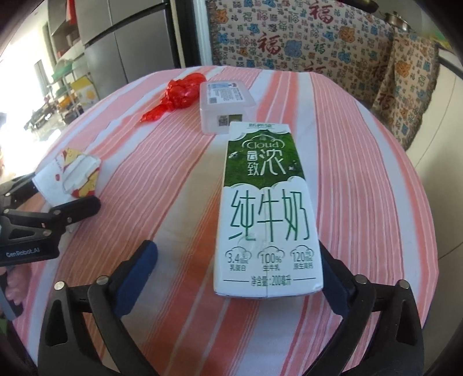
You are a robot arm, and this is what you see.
The milk carton sits 9.1 centimeters from the camera.
The span of the milk carton from edge to edge is 5.2 centimeters.
